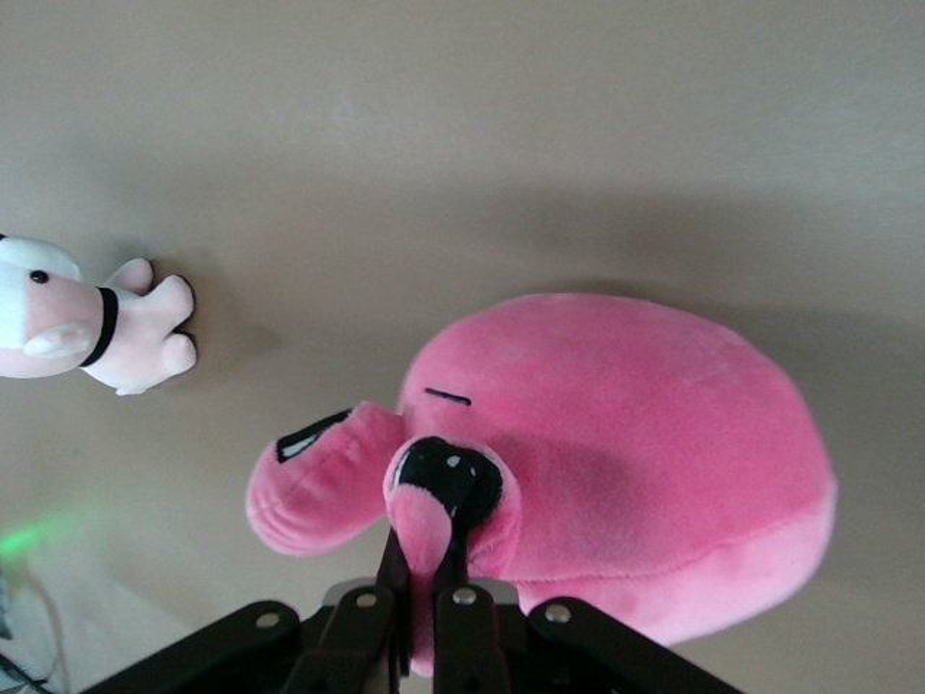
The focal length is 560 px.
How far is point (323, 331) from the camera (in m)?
0.465
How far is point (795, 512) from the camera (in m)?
0.216
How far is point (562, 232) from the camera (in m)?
0.351
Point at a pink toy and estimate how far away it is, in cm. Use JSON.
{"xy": [630, 456], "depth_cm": 20.3}
